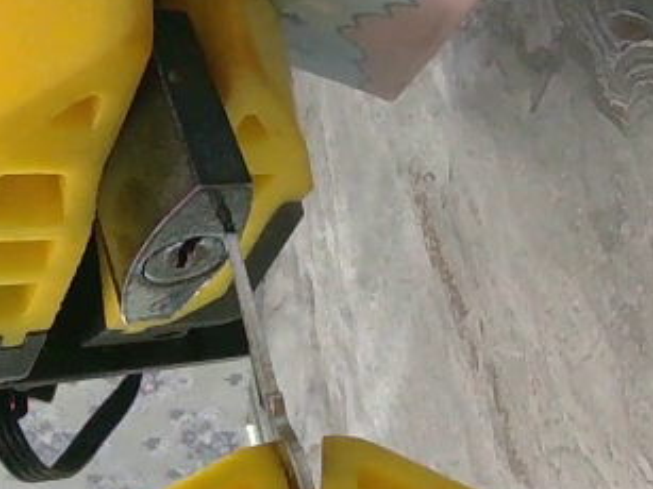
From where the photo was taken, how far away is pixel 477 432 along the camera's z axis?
23.3cm

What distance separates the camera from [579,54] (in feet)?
0.590

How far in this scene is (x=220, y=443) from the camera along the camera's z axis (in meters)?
0.709

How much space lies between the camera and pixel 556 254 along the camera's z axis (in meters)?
0.190

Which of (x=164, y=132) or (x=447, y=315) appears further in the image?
(x=447, y=315)

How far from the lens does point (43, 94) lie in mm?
95

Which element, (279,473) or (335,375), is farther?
(335,375)

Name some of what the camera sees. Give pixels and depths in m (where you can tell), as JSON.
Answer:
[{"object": "padlock", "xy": [158, 181], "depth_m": 0.104}, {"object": "key", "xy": [254, 356]}]

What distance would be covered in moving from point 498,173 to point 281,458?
0.148 m

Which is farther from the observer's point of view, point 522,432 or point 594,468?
point 522,432

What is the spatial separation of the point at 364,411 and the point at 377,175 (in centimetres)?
9.7

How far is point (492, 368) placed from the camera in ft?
0.734

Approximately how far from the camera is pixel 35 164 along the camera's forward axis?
99mm

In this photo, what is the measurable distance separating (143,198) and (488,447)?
149 millimetres

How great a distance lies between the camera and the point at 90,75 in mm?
95

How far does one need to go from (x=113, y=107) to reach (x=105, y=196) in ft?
0.059

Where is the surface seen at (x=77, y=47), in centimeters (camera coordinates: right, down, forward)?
(-2.9, -2.3, 9.5)

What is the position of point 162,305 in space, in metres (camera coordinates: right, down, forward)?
(-0.025, 0.009, 0.128)
